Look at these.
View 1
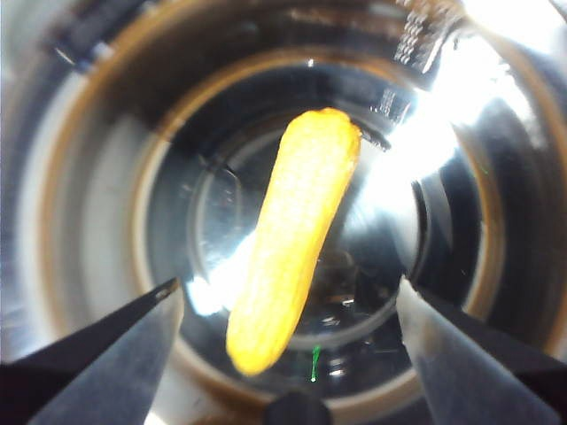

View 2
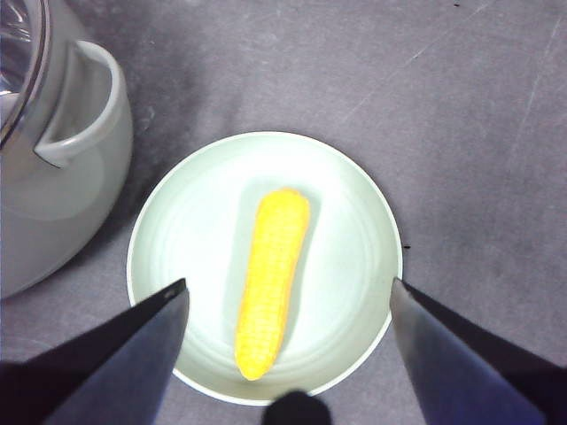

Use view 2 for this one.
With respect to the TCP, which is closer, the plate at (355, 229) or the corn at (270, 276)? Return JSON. {"answer": "corn"}
